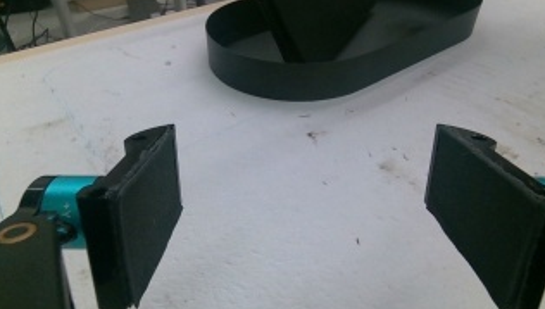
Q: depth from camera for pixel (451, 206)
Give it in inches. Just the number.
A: 3.8
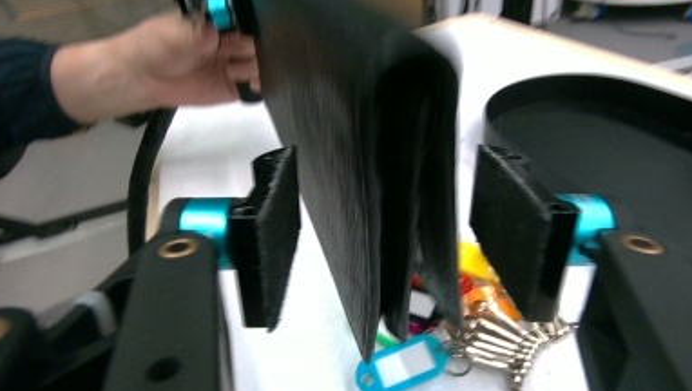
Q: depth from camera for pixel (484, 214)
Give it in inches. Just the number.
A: 4.3
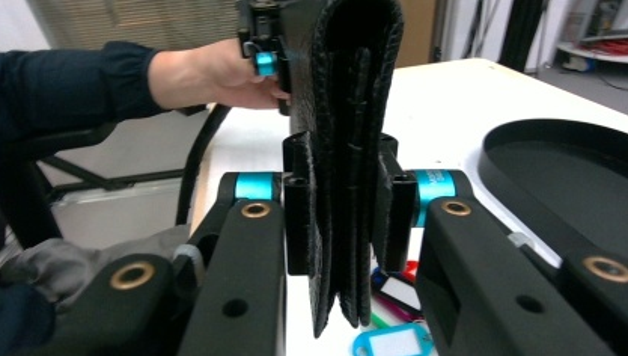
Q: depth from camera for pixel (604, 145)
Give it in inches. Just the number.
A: 13.4
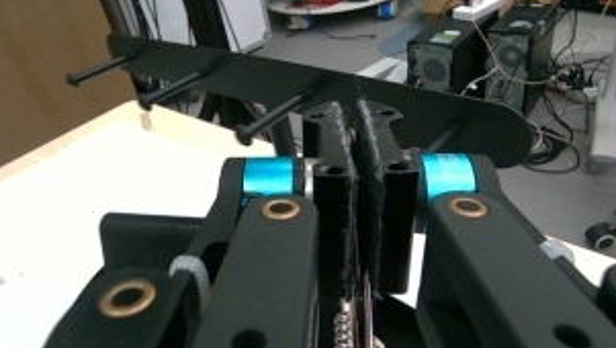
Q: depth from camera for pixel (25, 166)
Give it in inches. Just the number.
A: 23.6
